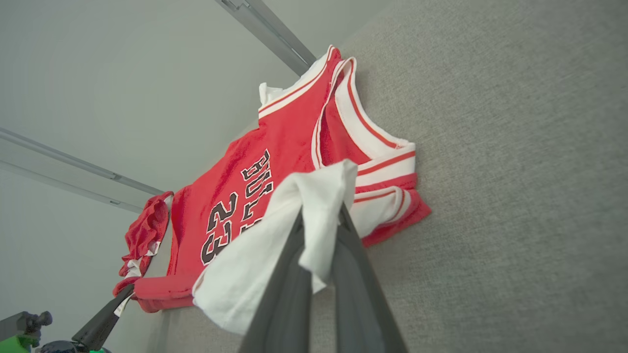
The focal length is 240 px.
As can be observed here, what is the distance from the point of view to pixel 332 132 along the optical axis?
0.731ft

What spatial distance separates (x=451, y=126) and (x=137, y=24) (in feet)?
2.534

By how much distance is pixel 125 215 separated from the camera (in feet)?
3.837

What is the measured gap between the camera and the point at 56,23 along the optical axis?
57.7 centimetres

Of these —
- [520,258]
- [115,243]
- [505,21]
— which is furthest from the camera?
[115,243]

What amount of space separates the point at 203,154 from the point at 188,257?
0.717m

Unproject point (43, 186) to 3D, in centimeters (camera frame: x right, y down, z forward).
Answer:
(-115.7, 4.6, 99.1)

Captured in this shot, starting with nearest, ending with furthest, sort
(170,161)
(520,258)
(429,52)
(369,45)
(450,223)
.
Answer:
(520,258) < (450,223) < (429,52) < (369,45) < (170,161)

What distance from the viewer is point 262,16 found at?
595 mm

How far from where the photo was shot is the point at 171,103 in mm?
792

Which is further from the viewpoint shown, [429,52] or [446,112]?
[429,52]

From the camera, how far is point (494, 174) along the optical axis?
0.133 meters

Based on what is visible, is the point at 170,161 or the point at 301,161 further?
the point at 170,161

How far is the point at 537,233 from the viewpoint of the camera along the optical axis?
111mm

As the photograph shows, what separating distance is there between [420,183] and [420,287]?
0.064 metres

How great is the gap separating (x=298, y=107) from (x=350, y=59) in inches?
3.45

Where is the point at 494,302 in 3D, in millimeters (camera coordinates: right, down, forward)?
(86, 60, 112)

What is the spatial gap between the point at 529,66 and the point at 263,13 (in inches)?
24.00

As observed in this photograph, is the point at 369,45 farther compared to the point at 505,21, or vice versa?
the point at 369,45

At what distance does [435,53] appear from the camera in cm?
20.1

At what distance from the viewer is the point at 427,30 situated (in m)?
0.221

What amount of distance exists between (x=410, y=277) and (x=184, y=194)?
0.474 metres

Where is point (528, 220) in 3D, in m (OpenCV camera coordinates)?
(0.105, 0.022, 0.115)
